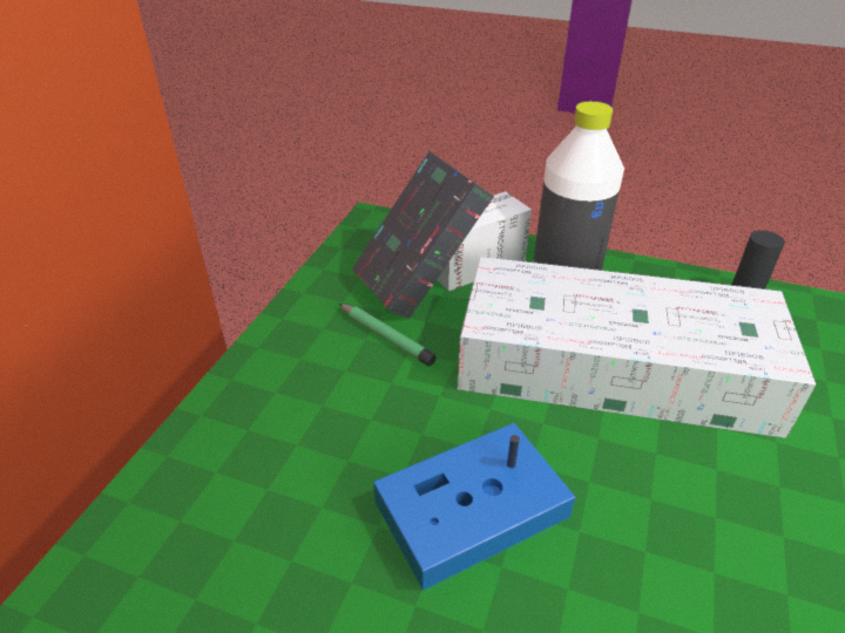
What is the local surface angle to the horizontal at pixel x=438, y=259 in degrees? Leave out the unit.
90
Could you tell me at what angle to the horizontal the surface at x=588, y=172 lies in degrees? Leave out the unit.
58
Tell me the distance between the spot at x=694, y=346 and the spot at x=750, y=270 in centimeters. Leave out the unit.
15.1
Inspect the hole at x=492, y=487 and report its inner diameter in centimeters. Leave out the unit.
1.4
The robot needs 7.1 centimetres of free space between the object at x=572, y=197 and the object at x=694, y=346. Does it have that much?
no
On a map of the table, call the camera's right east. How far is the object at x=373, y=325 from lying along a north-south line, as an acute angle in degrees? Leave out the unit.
48
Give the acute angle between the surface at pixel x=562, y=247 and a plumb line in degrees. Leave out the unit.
0
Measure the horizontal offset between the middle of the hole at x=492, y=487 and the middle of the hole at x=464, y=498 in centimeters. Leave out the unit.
2.1
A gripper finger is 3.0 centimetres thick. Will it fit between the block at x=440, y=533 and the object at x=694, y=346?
yes
